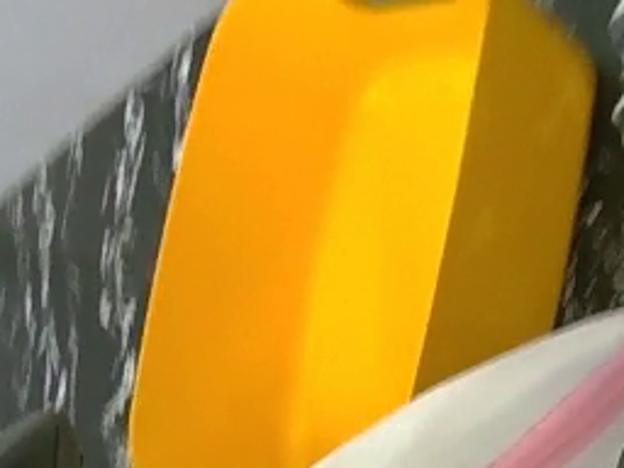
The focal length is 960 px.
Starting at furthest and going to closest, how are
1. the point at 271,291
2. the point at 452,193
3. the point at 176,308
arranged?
the point at 271,291 → the point at 176,308 → the point at 452,193

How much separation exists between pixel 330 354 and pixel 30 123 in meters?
0.450

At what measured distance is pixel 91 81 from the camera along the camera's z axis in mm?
868

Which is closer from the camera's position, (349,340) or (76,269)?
(349,340)

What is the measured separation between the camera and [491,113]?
420 millimetres

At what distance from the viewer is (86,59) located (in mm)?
839

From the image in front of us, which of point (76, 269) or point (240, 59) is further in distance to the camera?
point (76, 269)

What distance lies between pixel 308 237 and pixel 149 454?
0.563 feet

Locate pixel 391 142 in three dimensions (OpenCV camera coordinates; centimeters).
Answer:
(5.0, -5.6, 60.4)

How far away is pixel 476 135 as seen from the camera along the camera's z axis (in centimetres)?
41.2

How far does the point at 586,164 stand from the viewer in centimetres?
50.1

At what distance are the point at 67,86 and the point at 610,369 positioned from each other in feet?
2.345

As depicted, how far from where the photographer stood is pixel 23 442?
5.23 inches

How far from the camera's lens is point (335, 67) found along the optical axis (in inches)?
23.74

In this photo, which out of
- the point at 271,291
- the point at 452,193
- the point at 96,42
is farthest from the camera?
the point at 96,42

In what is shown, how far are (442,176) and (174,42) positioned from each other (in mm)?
351

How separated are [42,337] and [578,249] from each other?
1.854ft

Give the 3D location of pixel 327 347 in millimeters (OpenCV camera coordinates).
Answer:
(10, 73, 604)

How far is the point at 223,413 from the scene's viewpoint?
573mm

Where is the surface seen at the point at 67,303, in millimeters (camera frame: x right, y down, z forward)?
(-221, 64, 871)

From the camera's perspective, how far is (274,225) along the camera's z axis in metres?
0.598

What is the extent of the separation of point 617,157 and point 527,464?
304 millimetres
